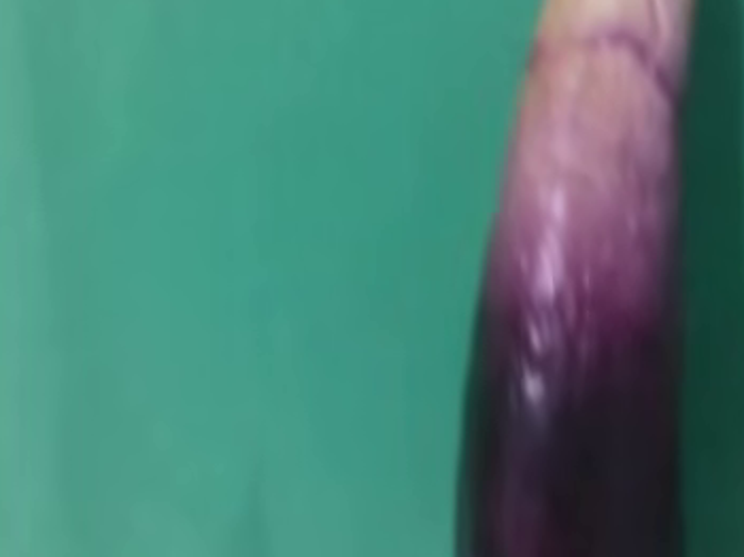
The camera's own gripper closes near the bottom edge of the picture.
Would the tool's pointing direction hit within 1.3 inches of the eggplant @ (566, 504)? True or false?

False

how much further does the gripper need to advance to be level with the eggplant @ (566, 504)
(Unit: inches) A rough figure will do.

~3 inches

